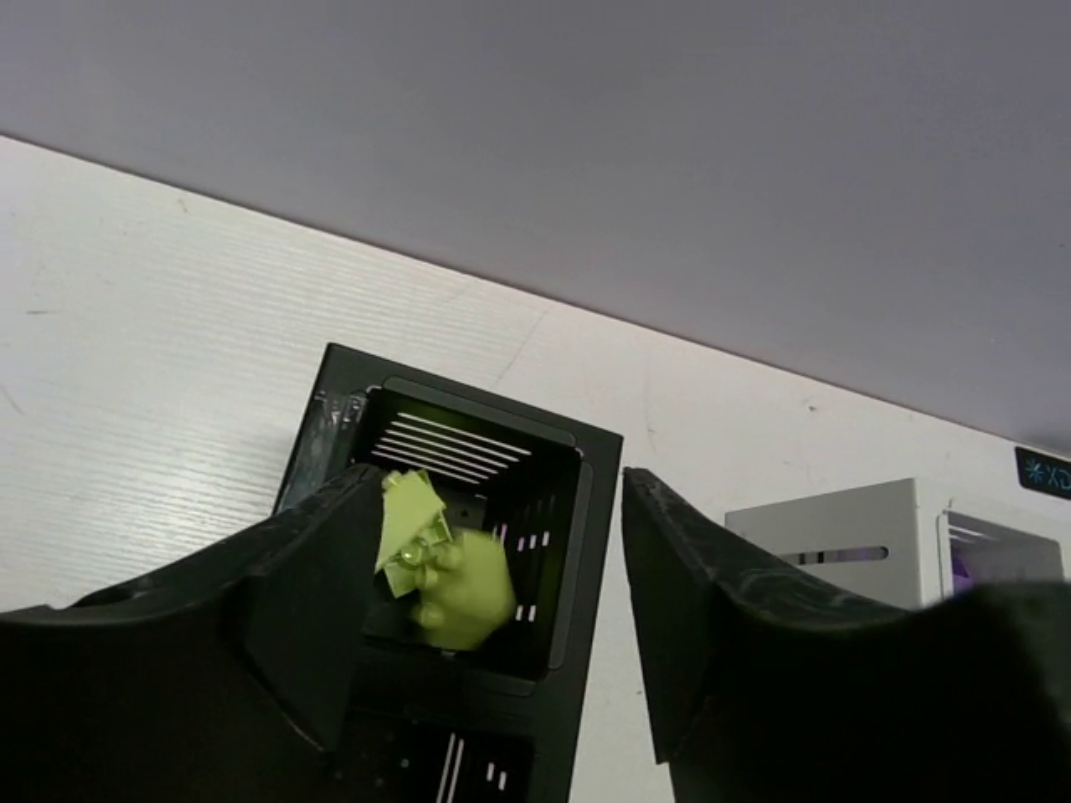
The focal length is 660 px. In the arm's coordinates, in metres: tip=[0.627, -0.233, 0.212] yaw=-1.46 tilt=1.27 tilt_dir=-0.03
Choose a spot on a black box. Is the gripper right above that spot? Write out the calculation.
Black box: at (466, 726)
Where the gripper would land: (401, 541)
Error right in the image ≈ 0.015 m
Error up in the image ≈ -0.057 m
Image right, in the arm's axes = (cos(yaw), sin(yaw)) = (cos(-1.46), sin(-1.46)) = (0.111, -0.994)
Image up, in the arm's axes = (-sin(yaw), cos(yaw)) = (0.994, 0.111)
Move = error right × image right + error up × image up = 0.015 × (0.111, -0.994) + (-0.057) × (0.994, 0.111) = (-0.055, -0.021) m
Target = tip + move = (0.627, -0.233) + (-0.055, -0.021) = (0.572, -0.254) m
Length of the move = √((-0.055)² + (-0.021)²) = 0.059 m
Lined up (within 0.02 m)? 0.059 ≥ 0.02, so no
